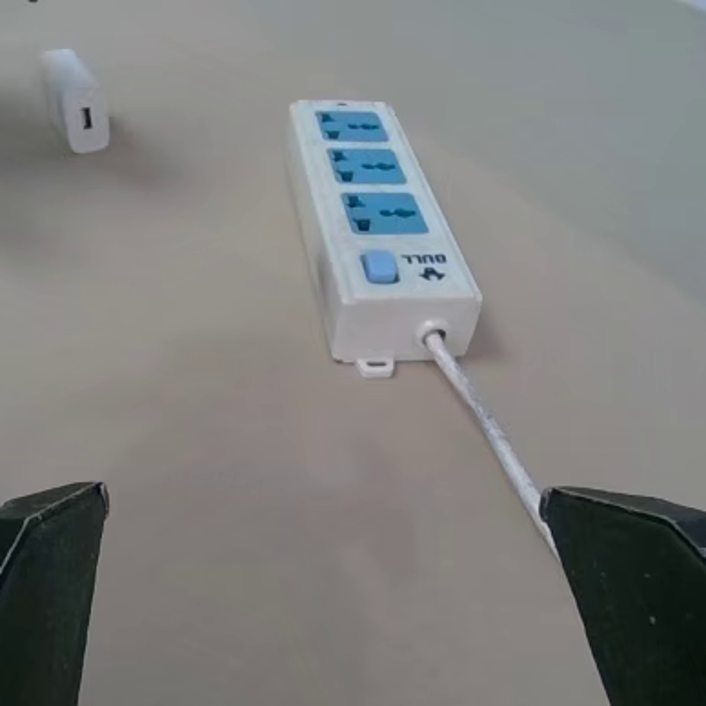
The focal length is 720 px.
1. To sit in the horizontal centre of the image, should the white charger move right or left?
right
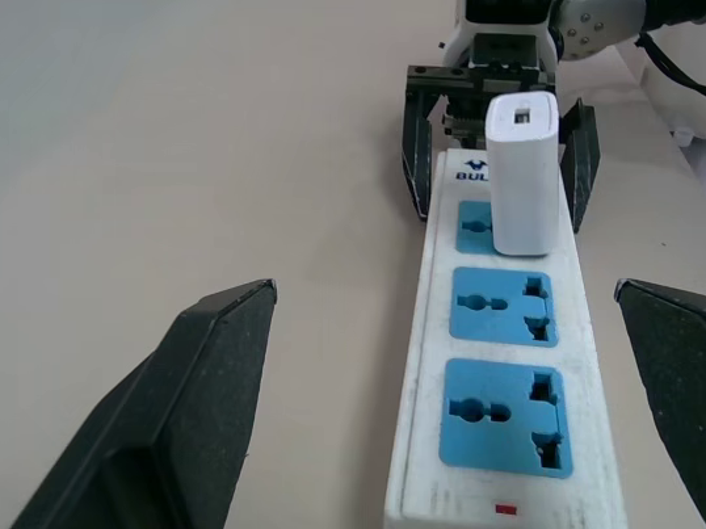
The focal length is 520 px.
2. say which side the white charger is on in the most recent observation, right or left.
right
